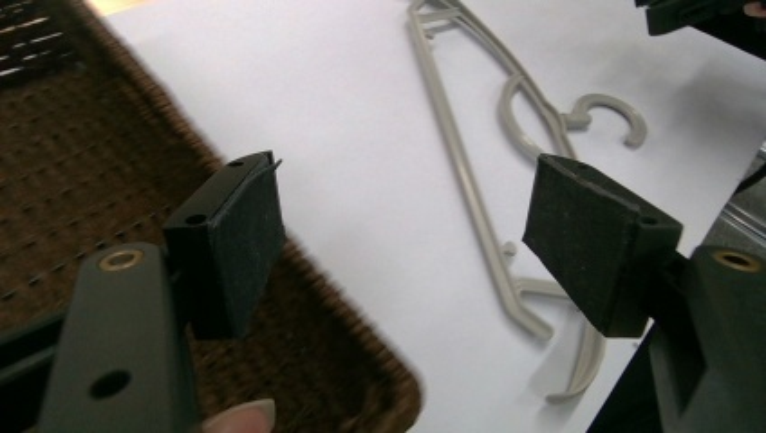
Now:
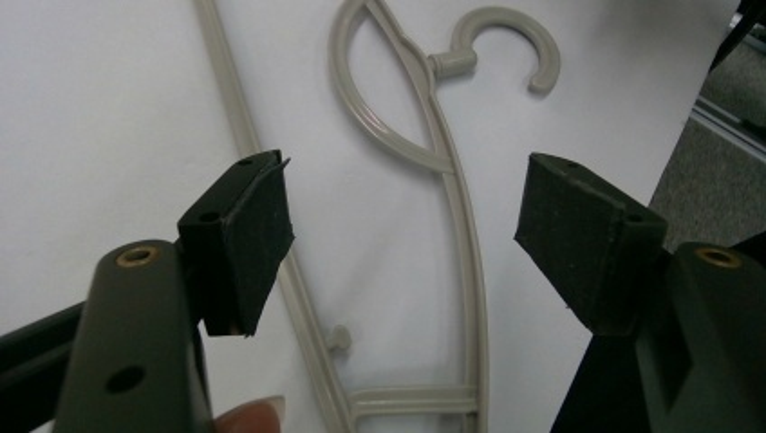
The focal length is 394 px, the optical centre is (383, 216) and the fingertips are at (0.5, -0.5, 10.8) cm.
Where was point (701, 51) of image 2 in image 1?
[748, 142]
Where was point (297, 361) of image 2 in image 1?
[478, 260]
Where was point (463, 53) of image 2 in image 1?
[582, 115]
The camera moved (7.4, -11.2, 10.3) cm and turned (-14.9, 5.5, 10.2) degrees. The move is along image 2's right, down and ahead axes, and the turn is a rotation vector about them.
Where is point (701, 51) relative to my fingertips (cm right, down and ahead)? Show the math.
Same point in image 1: (748, 142)
Lens distortion: small
With the camera's turn undone = (748, 142) rotated by (14.9, -5.5, -10.2) degrees = (689, -25)
Shift in y = -25 - 51 = -76 px
Pixels from centre = -25 - 216 = -241 px
Depth = (focal length · move down - pixels from centre · move ahead) / shift = (394 · (-11.2) - (-241) · 10.3) / (-76) = (-4412.8 - (-2482.3)) / (-76) = -1930.5 / (-76) = 25.4 cm
Right of the camera ≈ 20.8 cm
Down from the camera ≈ -10.8 cm
Offset = (right, down, depth) - fingertips = (20.8, -10.8, 25.4) - (0.5, -0.5, 10.8) = (20.3, -10.3, 14.6) cm
If I closed now, would that point be between the fingertips? no
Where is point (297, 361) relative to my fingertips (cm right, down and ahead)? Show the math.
Same point in image 1: (478, 260)
Lens distortion: small
With the camera's turn undone = (478, 260) rotated by (14.9, -5.5, -10.2) degrees = (437, 143)
Shift in y = 143 - 361 = -218 px
Pixels from centre = 143 - 216 = -73 px
Depth = (focal length · move down - pixels from centre · move ahead) / shift = (394 · (-11.2) - (-73) · 10.3) / (-218) = (-4412.8 - (-751.9)) / (-218) = -3660.9 / (-218) = 16.8 cm
Right of the camera = (x - centre x) · depth / focal length = (297 - 383) · 16.8 / 394 = -3.7 cm
Down from the camera = (y - centre y) · depth / focal length = (361 - 216) · 16.8 / 394 = 6.2 cm
Offset = (right, down, depth) - fingertips = (-3.7, 6.2, 16.8) - (0.5, -0.5, 10.8) = (-4.2, 6.7, 6.0) cm
If I closed now, would that point be between the fingertips? no
